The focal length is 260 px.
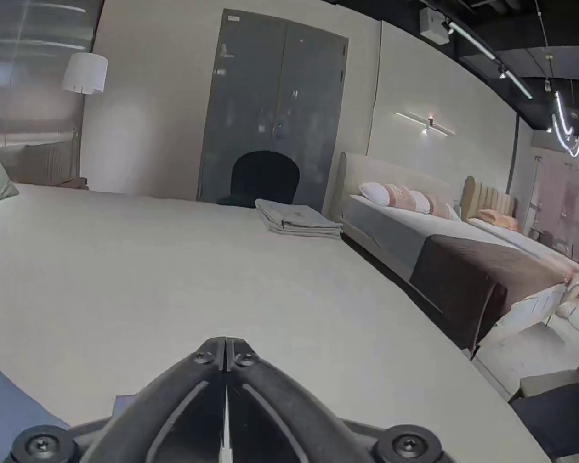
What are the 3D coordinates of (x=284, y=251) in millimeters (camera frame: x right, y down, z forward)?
(-15, 59, 773)

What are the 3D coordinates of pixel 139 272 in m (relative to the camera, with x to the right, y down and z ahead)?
(-0.305, 0.088, 0.472)

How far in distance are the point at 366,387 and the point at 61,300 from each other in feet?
1.650

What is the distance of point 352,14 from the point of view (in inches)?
95.03

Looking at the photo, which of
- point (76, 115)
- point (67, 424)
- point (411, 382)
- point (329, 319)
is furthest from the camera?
point (76, 115)

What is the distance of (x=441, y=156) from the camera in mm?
3315

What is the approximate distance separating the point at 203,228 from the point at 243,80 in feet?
7.273

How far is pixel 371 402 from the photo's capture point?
0.305 meters

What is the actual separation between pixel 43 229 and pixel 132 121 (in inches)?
86.63

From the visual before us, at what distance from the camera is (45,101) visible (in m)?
1.291

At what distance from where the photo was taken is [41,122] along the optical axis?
1.317m

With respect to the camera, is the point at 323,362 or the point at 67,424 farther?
the point at 323,362

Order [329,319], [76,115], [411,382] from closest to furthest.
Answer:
[411,382] < [329,319] < [76,115]

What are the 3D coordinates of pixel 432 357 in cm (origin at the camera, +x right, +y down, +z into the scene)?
(28.2, 23.2, 42.3)

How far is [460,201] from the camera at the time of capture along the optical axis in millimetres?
3660

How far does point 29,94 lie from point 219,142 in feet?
6.145

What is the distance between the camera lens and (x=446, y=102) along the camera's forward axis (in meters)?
3.094

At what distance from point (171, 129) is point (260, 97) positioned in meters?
0.989

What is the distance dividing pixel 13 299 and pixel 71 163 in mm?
2494

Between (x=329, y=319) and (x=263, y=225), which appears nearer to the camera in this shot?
(x=329, y=319)

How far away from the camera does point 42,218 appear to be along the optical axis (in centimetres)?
56.7

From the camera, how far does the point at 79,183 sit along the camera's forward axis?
1388 mm
